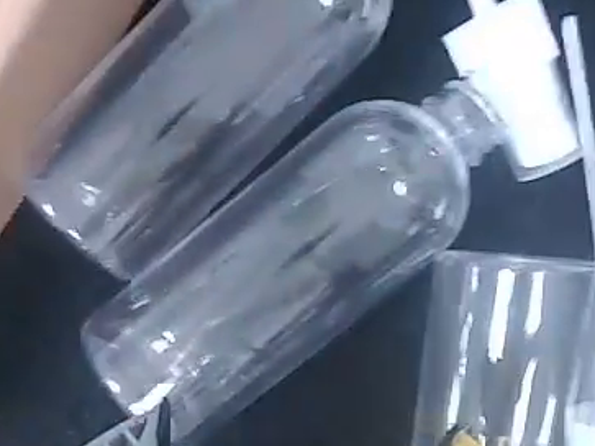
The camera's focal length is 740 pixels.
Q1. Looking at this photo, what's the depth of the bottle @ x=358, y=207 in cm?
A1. Somewhere near 17.7 centimeters.

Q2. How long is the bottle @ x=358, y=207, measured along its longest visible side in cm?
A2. It's 11.8 centimeters long.

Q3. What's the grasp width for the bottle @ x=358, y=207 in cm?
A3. About 4.3 centimeters, judging by the image.

